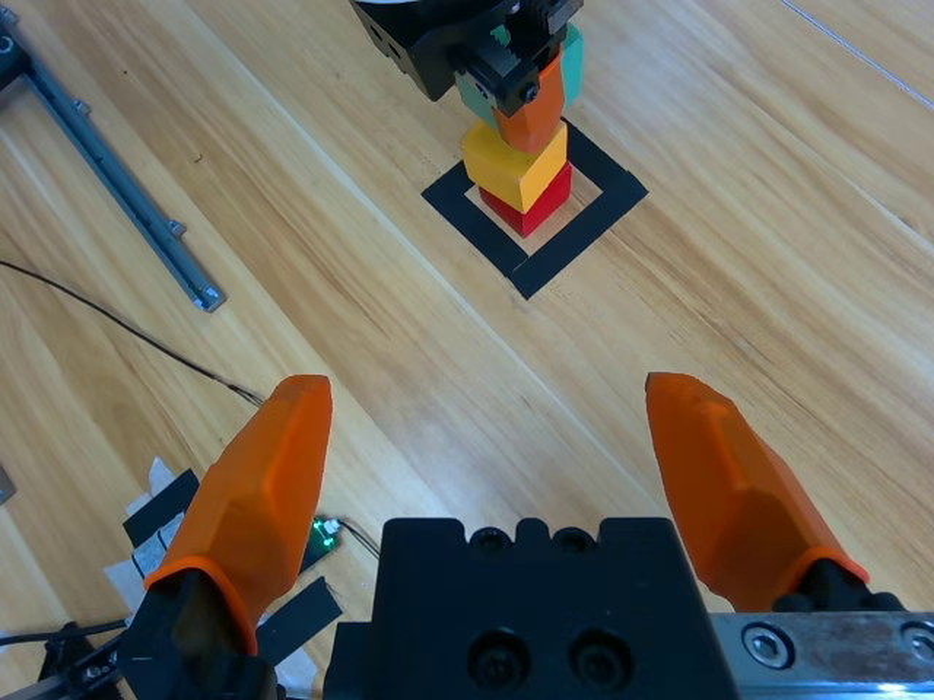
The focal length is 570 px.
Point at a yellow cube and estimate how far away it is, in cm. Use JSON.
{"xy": [517, 175], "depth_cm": 28.4}
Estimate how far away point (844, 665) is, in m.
0.073
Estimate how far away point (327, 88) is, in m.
0.402
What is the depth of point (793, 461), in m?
0.313
